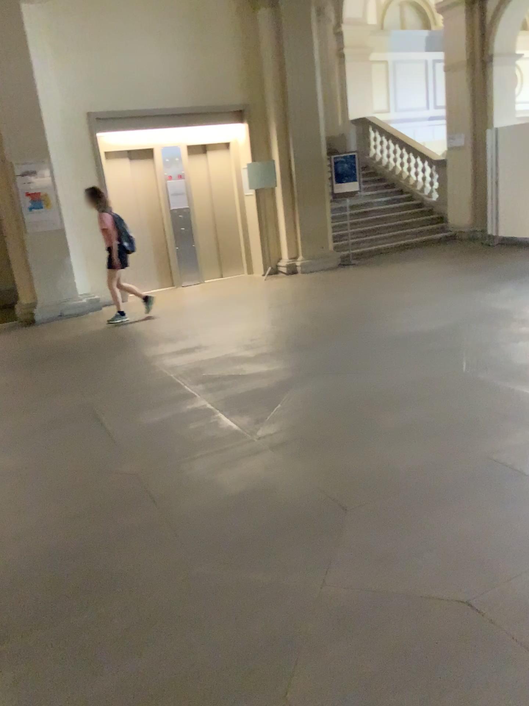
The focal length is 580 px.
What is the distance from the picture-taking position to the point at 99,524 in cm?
279

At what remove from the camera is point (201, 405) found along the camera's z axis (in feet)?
13.7

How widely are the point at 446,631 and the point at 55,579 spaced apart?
155 cm

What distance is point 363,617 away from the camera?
6.60 feet

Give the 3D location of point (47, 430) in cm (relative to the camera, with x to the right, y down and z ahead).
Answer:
(-150, 59, 404)

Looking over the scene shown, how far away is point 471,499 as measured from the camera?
264cm

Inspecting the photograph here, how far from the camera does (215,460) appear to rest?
3.31m

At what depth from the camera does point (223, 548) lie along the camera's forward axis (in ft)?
8.14

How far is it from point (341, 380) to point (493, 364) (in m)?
1.13

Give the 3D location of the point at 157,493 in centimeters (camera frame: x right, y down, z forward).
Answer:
(-55, 76, 301)

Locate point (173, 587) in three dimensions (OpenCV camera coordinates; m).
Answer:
(-0.35, 0.94, 2.28)

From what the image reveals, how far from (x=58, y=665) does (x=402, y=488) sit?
1.64 m

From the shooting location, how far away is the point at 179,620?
6.87 feet

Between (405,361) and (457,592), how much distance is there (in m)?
2.62

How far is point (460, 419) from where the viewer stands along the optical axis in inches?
137

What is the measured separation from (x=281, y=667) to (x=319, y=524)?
0.81 metres

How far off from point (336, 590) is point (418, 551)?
1.29 ft

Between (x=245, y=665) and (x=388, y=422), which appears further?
(x=388, y=422)

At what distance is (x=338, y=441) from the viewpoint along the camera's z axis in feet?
11.0
